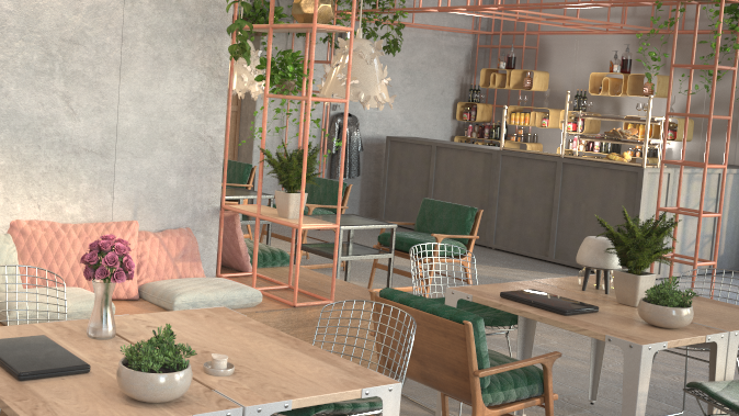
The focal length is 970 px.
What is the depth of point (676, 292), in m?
5.468
